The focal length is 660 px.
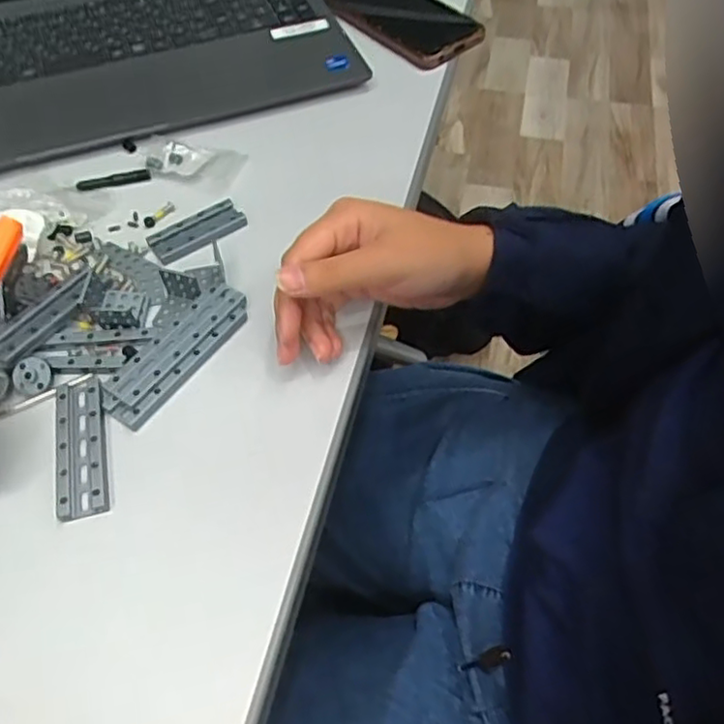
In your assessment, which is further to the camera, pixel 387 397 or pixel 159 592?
pixel 387 397

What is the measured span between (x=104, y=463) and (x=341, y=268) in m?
0.160

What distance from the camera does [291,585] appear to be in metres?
0.316

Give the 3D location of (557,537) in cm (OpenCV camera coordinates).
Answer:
(10.9, 9.8, 36.9)

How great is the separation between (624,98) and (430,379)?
4.186 ft

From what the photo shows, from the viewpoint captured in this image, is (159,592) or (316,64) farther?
(316,64)

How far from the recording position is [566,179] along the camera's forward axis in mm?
1407

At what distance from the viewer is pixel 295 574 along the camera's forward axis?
0.317 metres

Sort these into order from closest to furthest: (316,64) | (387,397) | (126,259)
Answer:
(126,259), (387,397), (316,64)

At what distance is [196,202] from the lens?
45.9cm

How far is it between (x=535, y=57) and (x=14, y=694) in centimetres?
173.2

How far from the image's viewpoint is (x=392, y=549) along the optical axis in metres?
0.516

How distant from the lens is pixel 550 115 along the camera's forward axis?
1.503 metres

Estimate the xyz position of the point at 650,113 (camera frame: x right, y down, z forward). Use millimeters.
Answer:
(669, -575, 1528)

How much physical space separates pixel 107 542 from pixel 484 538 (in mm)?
253

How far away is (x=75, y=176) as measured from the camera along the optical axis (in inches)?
18.64

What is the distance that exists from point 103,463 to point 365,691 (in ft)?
0.757

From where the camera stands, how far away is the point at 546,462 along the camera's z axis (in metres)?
0.490

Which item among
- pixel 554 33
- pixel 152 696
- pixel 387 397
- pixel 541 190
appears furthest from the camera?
pixel 554 33

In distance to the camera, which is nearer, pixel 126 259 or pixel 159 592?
pixel 159 592

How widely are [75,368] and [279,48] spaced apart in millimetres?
349

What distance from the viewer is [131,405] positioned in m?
0.362

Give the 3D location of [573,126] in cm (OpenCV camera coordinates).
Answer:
(48.0, -53.5, 149.6)
